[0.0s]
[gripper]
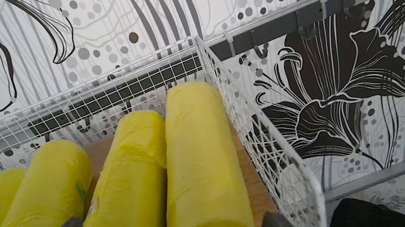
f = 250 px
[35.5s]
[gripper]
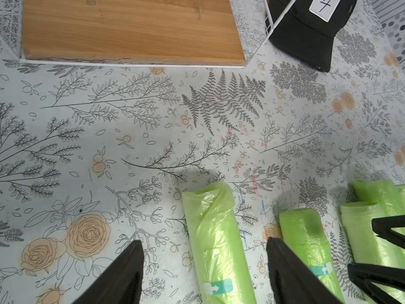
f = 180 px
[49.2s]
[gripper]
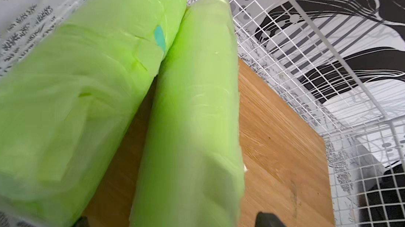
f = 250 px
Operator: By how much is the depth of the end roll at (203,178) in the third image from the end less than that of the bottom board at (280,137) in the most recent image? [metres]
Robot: 0.107 m
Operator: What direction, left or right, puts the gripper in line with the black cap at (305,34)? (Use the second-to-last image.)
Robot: right
